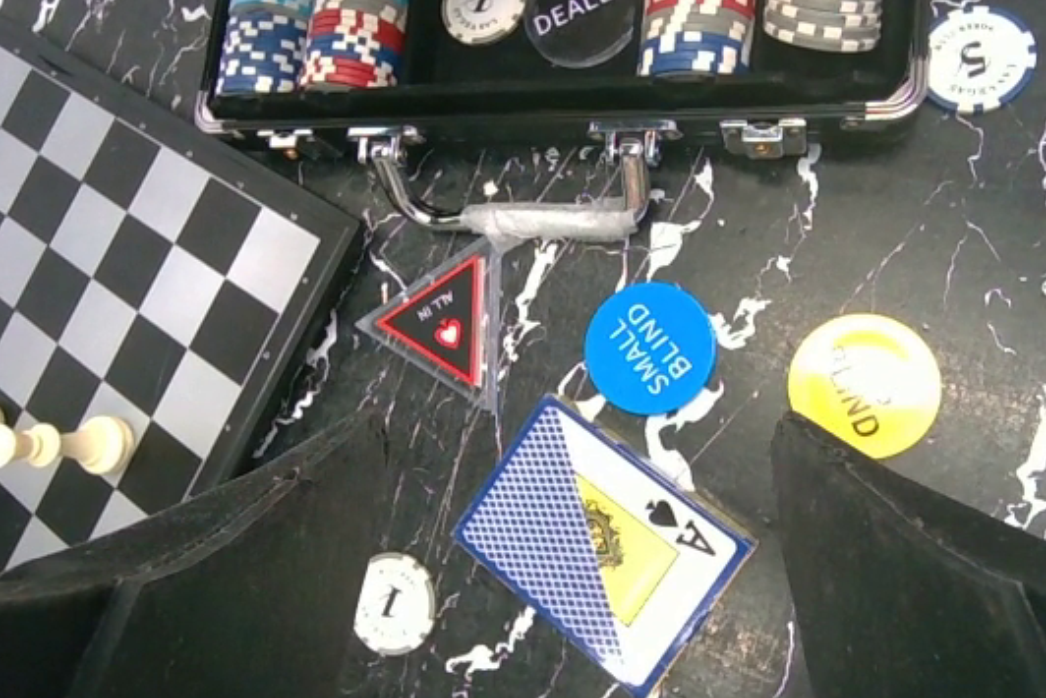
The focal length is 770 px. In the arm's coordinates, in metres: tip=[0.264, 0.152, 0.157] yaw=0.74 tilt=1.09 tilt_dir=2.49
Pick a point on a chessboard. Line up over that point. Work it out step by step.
Chessboard: at (146, 278)
Spot straight below the gripper: (703, 456)
Gap right in the image ~ -0.249 m
Gap up in the image ~ 0.081 m
Image right, in the arm's axes = (cos(yaw), sin(yaw)) = (cos(0.74), sin(0.74)) = (0.738, 0.674)
Image up, in the arm's axes = (-sin(yaw), cos(yaw)) = (-0.674, 0.738)
Move = gap right * image right + gap up * image up = -0.249 * (0.738, 0.674) + 0.081 * (-0.674, 0.738) = (-0.238, -0.108) m
Goal = tip + move = (0.264, 0.152) + (-0.238, -0.108) = (0.026, 0.044) m
Distance to move = sqrt((-0.238)**2 + (-0.108)**2) = 0.261 m
Lined up already (within 0.02 m)? 0.261 >= 0.02, so no
